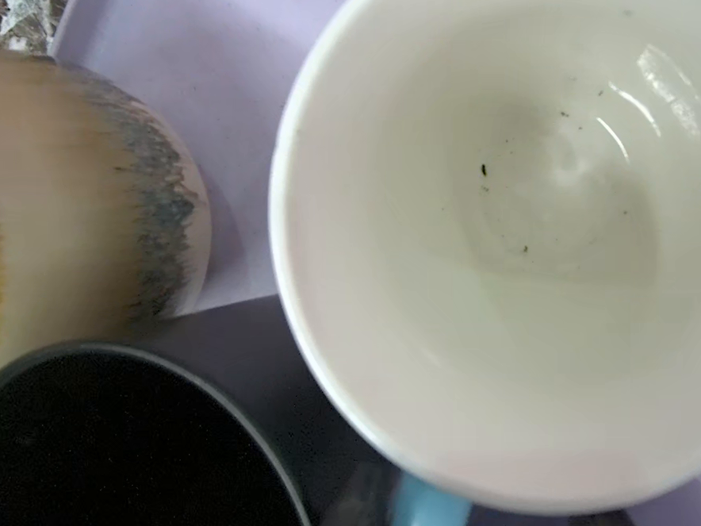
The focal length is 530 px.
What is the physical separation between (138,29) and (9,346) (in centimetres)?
12.6

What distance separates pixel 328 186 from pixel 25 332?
0.302ft

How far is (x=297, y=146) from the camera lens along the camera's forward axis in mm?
86

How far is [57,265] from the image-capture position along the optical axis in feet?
0.49

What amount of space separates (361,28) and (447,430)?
0.06 metres

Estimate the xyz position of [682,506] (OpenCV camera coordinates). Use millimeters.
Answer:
(81, 56, 123)

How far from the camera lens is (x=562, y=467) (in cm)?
8.1

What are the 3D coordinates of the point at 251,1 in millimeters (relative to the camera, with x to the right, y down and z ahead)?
(-35, -91, 201)

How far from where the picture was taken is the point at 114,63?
0.23 meters

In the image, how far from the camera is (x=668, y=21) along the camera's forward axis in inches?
2.83

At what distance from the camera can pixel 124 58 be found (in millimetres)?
226

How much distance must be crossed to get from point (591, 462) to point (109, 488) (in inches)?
5.08

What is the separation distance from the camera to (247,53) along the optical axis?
205mm

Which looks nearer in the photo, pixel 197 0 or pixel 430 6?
pixel 430 6

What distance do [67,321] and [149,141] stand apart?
0.167ft

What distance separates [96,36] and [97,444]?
14.7 centimetres

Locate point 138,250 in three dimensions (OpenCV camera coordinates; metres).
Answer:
(-0.055, -0.005, 0.165)

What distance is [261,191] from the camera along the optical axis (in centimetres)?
21.1

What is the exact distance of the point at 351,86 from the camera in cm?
8.8
